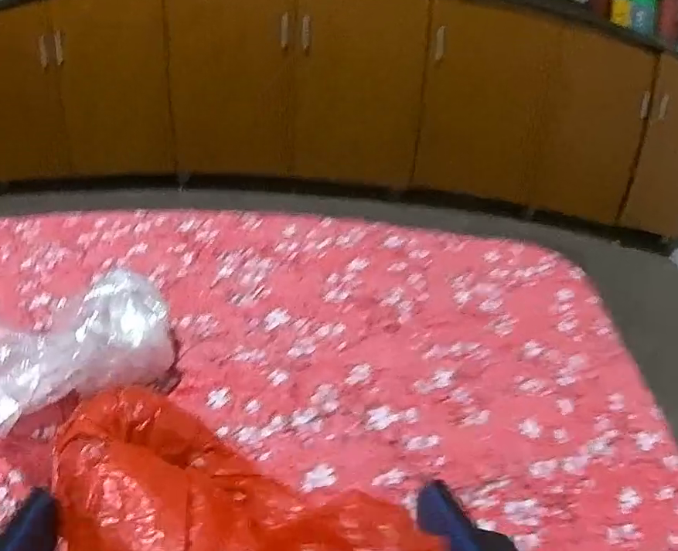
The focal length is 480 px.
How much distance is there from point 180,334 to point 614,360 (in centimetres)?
22.7

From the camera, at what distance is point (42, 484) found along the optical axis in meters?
0.131

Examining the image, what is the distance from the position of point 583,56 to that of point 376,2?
645 millimetres

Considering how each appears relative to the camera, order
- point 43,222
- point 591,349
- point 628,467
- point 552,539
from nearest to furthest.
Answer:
point 552,539
point 628,467
point 591,349
point 43,222

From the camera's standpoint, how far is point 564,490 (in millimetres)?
158

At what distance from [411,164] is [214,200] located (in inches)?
24.52

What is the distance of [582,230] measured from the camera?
1.607 m

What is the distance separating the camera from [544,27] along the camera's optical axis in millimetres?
1189

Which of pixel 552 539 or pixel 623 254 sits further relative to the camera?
pixel 623 254

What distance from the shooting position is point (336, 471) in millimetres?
157

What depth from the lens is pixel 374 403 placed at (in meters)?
0.186

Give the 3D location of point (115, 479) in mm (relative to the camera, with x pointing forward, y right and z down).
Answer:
(82, -45, 41)

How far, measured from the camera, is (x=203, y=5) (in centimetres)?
116.4

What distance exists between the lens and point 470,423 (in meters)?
0.182

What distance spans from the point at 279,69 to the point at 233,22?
0.195 m

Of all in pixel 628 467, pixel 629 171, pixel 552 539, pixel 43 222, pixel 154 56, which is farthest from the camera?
pixel 629 171

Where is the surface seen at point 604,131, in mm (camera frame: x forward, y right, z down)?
(1350, 888, -500)

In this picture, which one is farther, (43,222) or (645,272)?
(645,272)

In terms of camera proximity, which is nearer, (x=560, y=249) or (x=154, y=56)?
(x=154, y=56)

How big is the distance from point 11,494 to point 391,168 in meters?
1.431

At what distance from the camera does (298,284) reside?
249 mm

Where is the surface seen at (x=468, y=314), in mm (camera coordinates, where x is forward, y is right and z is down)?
(244, 68, 18)

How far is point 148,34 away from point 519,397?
55.08 inches
